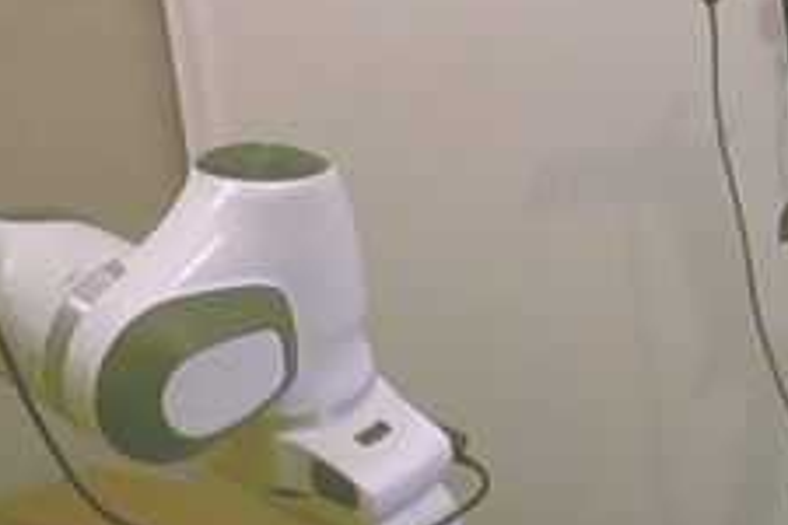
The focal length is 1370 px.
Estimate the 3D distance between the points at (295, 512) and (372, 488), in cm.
9.6
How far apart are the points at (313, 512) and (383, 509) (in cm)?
8.1
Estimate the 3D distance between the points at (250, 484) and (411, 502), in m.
0.126
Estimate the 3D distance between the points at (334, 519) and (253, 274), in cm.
16.6
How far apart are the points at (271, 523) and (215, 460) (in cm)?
5.4
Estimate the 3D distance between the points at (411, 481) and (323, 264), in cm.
12.1
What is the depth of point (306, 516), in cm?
77.4
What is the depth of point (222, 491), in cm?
83.1
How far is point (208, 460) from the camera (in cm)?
82.8
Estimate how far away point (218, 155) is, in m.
0.690
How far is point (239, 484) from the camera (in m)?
0.812
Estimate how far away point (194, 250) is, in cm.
65.4
